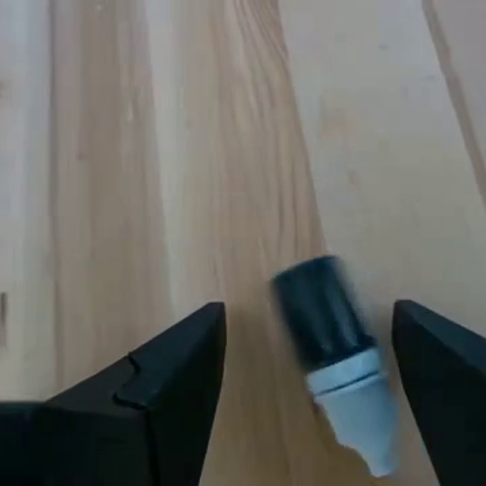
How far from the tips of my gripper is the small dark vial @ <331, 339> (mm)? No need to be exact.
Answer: 14 mm
